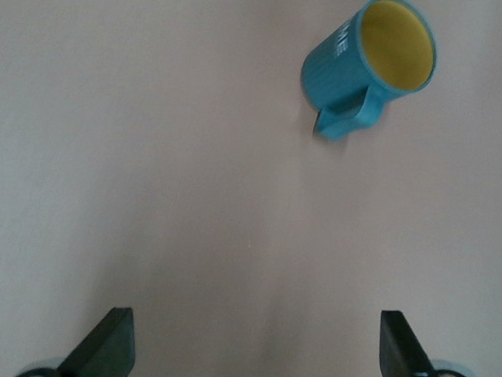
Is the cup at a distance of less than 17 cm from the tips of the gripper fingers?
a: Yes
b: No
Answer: b
